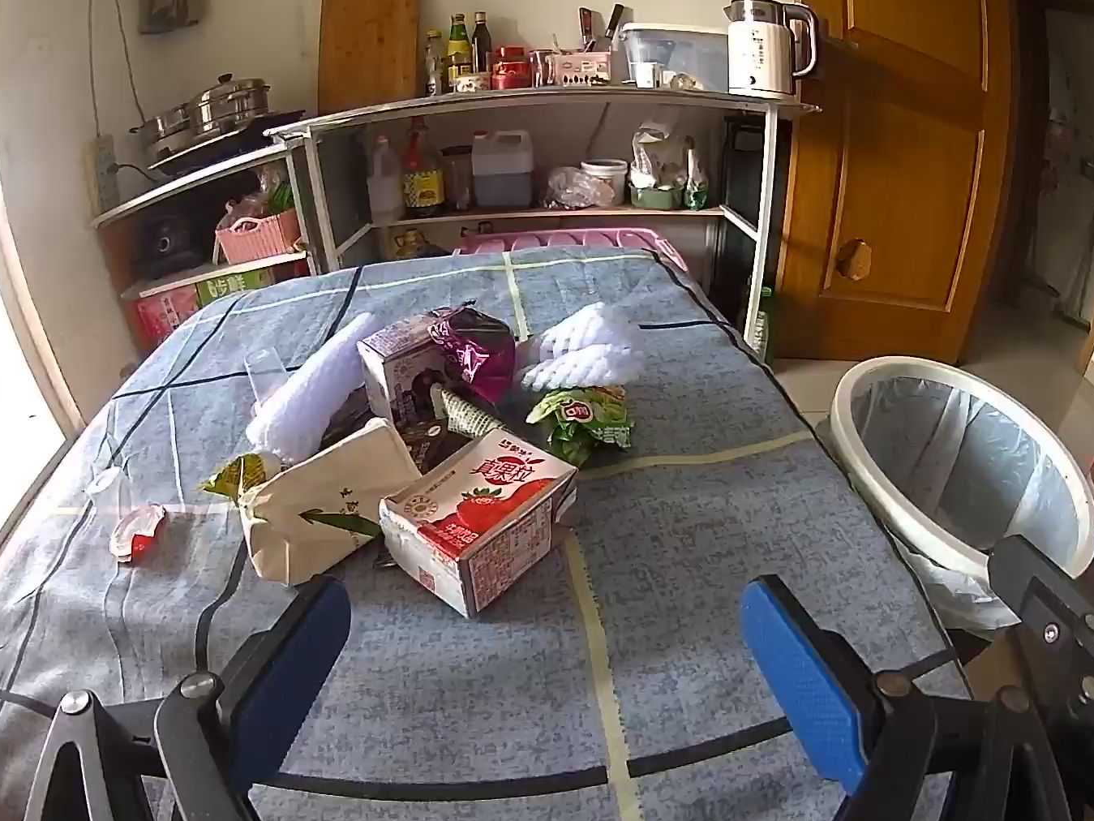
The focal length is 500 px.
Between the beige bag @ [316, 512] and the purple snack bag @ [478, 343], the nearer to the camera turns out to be the beige bag.
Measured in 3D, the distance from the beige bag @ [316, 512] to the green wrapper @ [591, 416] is 14 centimeters.
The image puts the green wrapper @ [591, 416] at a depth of 24 centimeters.
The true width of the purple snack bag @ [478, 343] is 5 centimeters.
